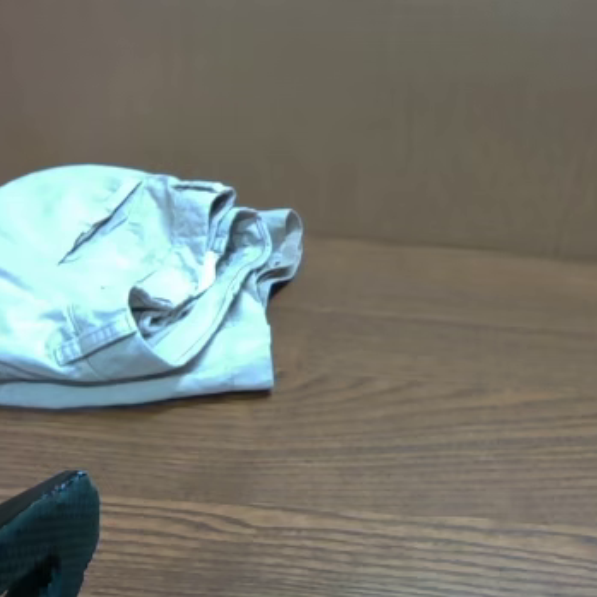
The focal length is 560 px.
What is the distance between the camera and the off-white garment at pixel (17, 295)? About 0.373 m
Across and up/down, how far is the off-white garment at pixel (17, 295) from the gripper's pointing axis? 0.234 m left, then 0.084 m down
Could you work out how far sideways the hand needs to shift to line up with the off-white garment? 0.234 m left
